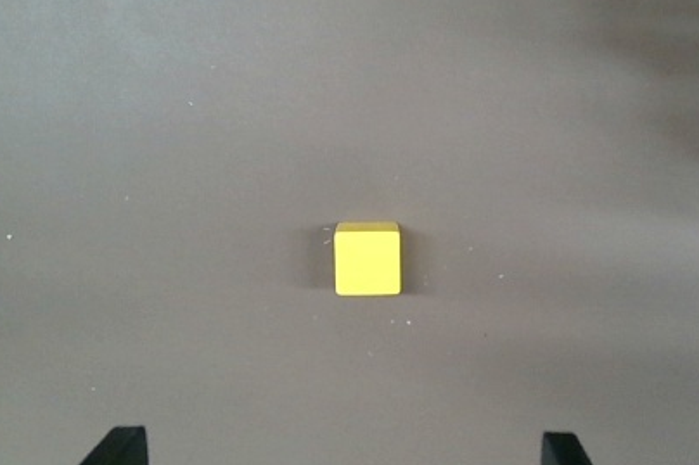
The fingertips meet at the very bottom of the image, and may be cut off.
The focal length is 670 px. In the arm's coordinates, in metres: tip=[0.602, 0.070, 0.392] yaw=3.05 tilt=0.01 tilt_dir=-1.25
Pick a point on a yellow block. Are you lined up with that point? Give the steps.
Yellow block: pixel (365, 246)
Spot straight below the gripper: (379, 236)
Error right in the picture ≈ -0.010 m
Error up in the picture ≈ -0.007 m
Picture right, in the arm's axes = (cos(yaw), sin(yaw)) = (cos(3.05), sin(3.05)) = (-0.996, 0.091)
Picture up, in the arm's axes = (-sin(yaw), cos(yaw)) = (-0.091, -0.996)
Move = error right · picture right + error up · picture up = -0.010 · (-0.996, 0.091) + (-0.007) · (-0.091, -0.996) = (0.011, 0.006) m
Target = tip + move = (0.602, 0.070) + (0.011, 0.006) = (0.613, 0.076) m
Length of the move = √(0.011² + 0.006²) = 0.013 m
Lined up (within 0.02 m)? 0.013 < 0.02, so yes
